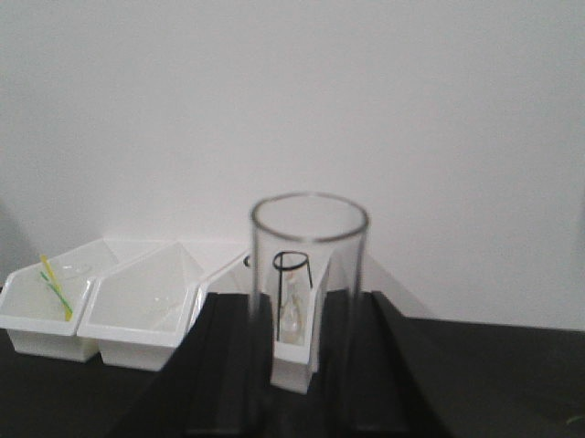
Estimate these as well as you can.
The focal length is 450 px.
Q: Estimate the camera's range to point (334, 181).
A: 67.0 centimetres
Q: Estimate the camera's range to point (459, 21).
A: 57.2 centimetres
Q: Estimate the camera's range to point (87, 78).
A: 77.6 centimetres
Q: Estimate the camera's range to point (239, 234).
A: 74.3 centimetres
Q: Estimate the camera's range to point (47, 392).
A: 55.7 centimetres
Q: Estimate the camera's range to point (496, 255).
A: 61.7 centimetres
